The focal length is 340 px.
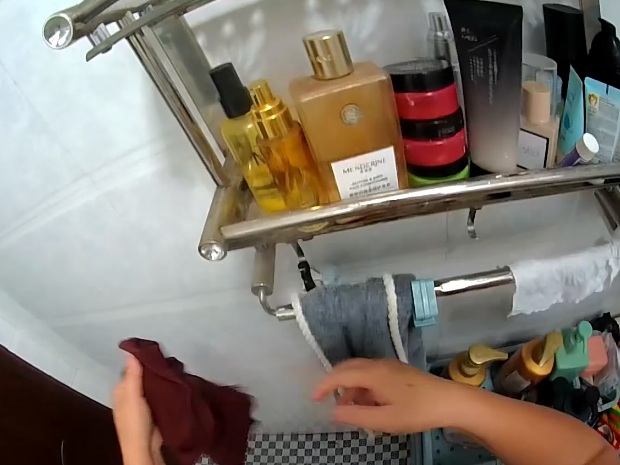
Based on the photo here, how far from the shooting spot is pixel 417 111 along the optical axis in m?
0.234

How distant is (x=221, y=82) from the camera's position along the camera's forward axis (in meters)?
0.250

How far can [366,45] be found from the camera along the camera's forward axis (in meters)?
0.294

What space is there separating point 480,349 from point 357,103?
380mm

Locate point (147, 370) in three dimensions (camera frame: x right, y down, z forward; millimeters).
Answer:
(-173, 147, 311)

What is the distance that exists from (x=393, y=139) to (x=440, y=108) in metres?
0.047

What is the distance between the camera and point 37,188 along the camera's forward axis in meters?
0.395

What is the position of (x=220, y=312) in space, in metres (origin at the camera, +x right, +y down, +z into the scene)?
(-0.177, 0.158, 0.646)

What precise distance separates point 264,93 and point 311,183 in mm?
84

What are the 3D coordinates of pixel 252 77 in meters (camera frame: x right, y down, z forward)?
(-0.053, -0.159, 0.315)

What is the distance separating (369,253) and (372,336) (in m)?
0.163

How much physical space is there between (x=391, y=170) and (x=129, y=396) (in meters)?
0.330

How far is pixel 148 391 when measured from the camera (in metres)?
0.304

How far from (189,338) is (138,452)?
18.03 inches

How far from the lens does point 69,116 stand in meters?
0.321

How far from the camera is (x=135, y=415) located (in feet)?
0.903

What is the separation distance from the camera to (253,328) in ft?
2.304

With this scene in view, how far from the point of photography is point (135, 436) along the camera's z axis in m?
0.266
